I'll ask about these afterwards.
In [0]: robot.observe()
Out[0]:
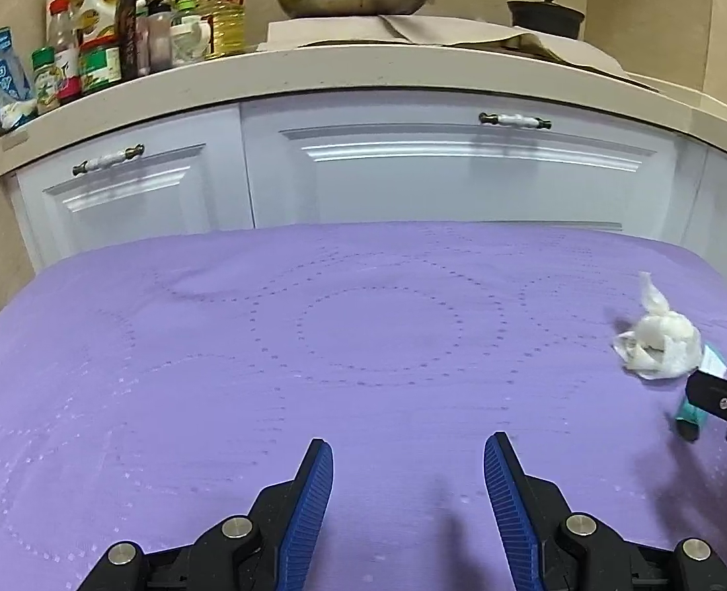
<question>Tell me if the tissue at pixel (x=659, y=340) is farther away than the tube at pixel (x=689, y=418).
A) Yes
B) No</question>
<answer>A) Yes</answer>
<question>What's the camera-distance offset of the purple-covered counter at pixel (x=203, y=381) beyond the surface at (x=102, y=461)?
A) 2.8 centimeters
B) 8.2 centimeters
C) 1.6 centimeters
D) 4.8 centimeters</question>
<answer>D) 4.8 centimeters</answer>
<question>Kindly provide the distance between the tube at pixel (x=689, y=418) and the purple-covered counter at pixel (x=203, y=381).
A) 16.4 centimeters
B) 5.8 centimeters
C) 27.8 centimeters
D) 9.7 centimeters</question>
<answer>C) 27.8 centimeters</answer>
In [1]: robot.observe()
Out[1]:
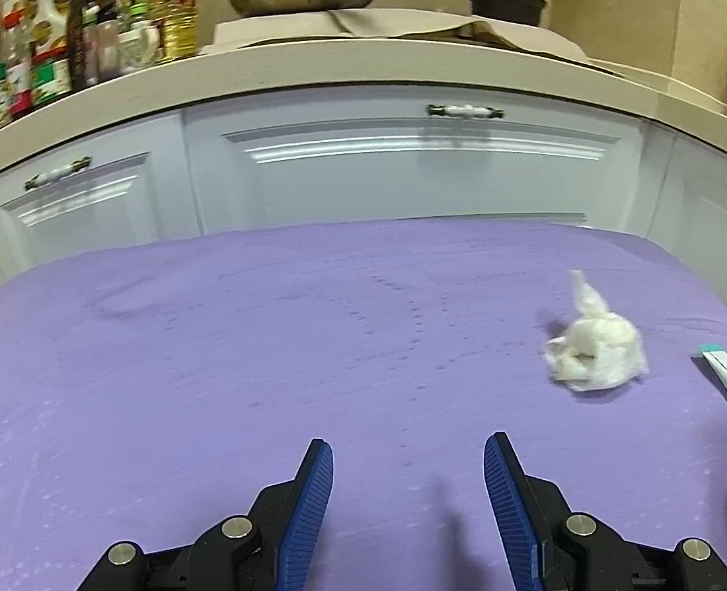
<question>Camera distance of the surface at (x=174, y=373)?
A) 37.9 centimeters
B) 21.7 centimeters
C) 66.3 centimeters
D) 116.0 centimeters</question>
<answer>B) 21.7 centimeters</answer>
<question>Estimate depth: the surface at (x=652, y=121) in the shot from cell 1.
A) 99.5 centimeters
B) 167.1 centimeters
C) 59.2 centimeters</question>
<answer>C) 59.2 centimeters</answer>
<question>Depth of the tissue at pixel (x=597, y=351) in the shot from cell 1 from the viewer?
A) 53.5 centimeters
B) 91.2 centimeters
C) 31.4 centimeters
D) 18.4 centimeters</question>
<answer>D) 18.4 centimeters</answer>
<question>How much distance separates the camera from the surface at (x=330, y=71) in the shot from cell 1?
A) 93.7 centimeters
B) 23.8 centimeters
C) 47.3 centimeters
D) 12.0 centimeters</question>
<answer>C) 47.3 centimeters</answer>
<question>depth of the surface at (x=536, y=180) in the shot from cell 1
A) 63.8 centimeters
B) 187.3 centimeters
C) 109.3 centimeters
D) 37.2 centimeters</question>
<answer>A) 63.8 centimeters</answer>
